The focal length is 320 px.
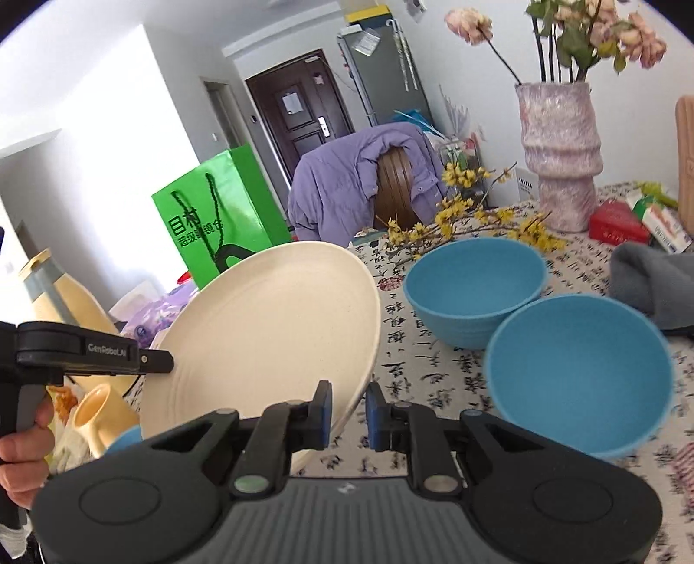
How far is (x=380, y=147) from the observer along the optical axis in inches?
37.93

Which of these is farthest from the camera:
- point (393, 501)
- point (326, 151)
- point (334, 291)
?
point (326, 151)

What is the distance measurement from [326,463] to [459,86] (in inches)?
79.61

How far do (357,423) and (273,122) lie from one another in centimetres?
472.3

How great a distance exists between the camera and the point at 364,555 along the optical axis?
3.9 centimetres

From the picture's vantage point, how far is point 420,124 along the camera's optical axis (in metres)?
1.95

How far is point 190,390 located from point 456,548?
0.20 meters

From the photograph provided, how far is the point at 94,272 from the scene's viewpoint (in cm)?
279.4

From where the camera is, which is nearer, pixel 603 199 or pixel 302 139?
pixel 603 199

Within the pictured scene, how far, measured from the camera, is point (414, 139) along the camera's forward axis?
92.5 centimetres

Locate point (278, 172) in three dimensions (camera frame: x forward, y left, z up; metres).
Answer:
(4.141, 0.970, 1.980)

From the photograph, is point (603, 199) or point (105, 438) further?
point (603, 199)

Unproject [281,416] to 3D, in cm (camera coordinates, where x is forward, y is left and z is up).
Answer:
(8.6, 1.9, -2.9)

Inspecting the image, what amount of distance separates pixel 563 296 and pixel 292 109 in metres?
4.70

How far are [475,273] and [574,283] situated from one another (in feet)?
0.43

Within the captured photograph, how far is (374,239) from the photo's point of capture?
90.9 centimetres

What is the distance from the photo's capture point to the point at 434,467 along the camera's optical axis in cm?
6.1

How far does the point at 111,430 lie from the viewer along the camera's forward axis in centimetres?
32.8

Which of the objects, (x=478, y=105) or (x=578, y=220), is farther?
(x=478, y=105)

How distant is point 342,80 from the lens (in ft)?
11.55

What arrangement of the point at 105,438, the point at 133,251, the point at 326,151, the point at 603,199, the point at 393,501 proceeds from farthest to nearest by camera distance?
1. the point at 133,251
2. the point at 326,151
3. the point at 603,199
4. the point at 105,438
5. the point at 393,501

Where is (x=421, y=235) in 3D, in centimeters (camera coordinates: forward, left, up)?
(47.5, -11.2, 12.0)

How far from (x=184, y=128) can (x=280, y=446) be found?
2.86 metres
